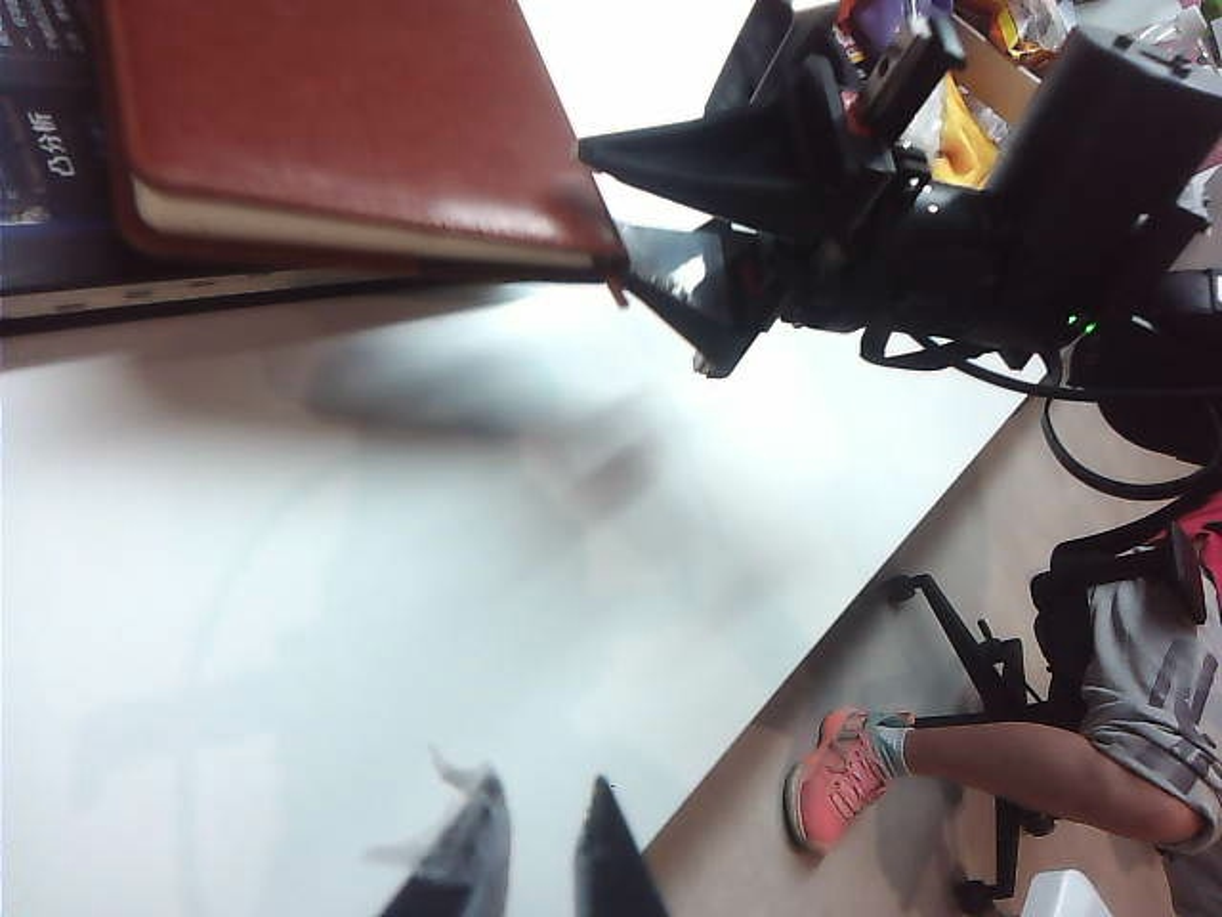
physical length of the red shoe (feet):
0.7
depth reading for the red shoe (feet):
4.7
